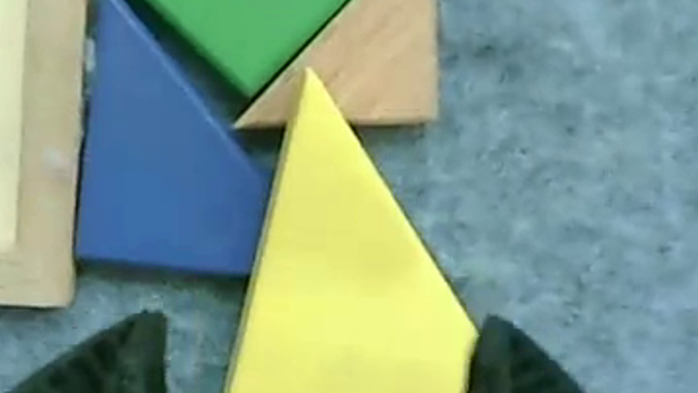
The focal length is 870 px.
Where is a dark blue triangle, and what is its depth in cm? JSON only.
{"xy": [154, 176], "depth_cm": 15.4}
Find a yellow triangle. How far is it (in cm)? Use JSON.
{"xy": [341, 329], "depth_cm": 15.0}
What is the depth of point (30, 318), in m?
0.162
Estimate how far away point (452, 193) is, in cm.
15.7
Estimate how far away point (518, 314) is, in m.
0.158
